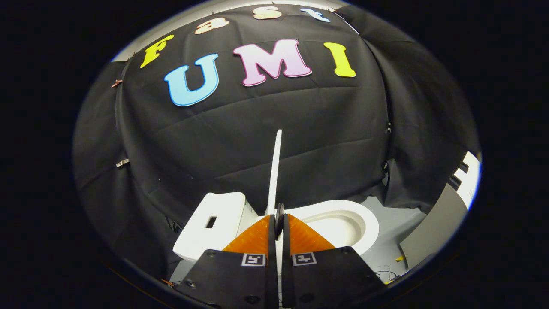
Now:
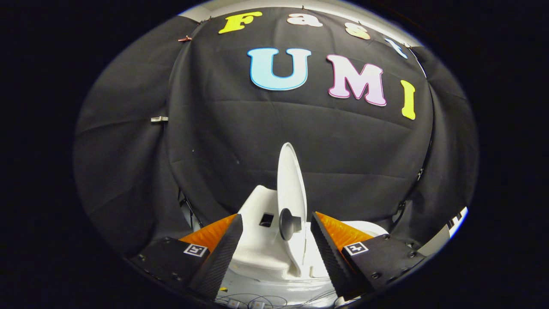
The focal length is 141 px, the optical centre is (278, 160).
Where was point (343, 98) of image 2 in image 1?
[260, 84]
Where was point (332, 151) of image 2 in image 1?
[270, 138]
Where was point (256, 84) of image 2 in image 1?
[178, 104]
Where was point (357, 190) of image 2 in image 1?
[319, 167]
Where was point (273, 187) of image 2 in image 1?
[234, 189]
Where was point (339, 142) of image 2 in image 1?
[274, 127]
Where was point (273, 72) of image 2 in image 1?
[189, 88]
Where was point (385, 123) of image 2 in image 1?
[318, 90]
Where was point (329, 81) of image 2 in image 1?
[241, 74]
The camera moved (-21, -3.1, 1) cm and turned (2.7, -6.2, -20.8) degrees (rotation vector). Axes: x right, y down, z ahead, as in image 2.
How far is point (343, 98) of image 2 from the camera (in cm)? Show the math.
Match in image 1: (260, 84)
Lens distortion: too large to triangulate
Depth ≈ 61.3 cm
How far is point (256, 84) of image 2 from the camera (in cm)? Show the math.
Match in image 1: (178, 104)
Lens distortion: too large to triangulate
Depth ≈ 60.8 cm
